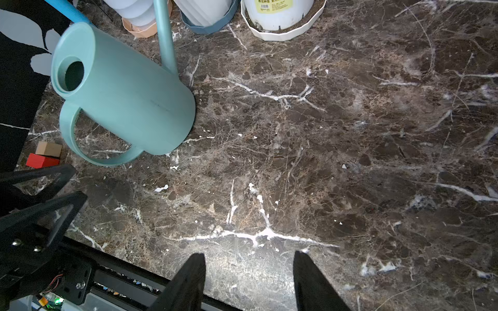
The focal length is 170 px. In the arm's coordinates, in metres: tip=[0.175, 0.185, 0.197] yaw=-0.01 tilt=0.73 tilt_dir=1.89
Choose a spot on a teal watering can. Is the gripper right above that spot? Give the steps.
Teal watering can: pixel (132, 94)
Spot straight below the gripper: (280, 222)
Gap right in the image ~ -0.186 m
Gap up in the image ~ 0.161 m
Image right, in the arm's axes = (cos(yaw), sin(yaw)) = (cos(-0.01), sin(-0.01)) = (1.000, -0.010)
Image up, in the arm's axes = (-sin(yaw), cos(yaw)) = (0.010, 1.000)
Move = gap right * image right + gap up * image up = -0.186 * (1.000, -0.010) + 0.161 * (0.010, 1.000) = (-0.184, 0.163) m
Goal = tip + move = (0.175, 0.185) + (-0.184, 0.163) = (-0.009, 0.348) m
Length of the move = sqrt((-0.184)**2 + 0.163**2) = 0.246 m
Lined up (within 0.02 m)? 0.246 >= 0.02, so no
